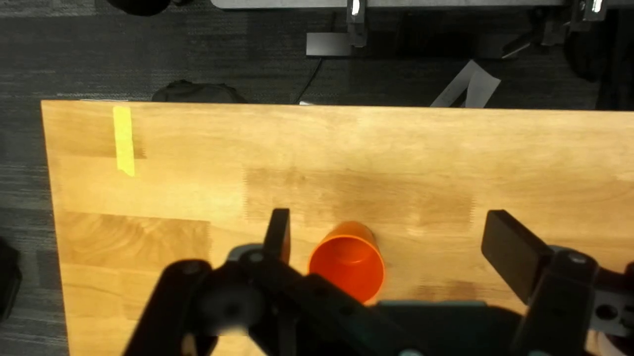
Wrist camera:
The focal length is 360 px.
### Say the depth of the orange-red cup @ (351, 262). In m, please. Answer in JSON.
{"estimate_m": 0.437}

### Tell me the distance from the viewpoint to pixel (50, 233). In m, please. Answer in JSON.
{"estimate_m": 1.425}

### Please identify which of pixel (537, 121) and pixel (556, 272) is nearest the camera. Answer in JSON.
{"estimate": "pixel (556, 272)"}

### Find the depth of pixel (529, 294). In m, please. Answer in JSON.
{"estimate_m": 0.126}

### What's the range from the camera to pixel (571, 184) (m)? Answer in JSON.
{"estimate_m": 0.392}

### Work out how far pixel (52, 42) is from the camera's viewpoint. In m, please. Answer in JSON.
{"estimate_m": 1.285}

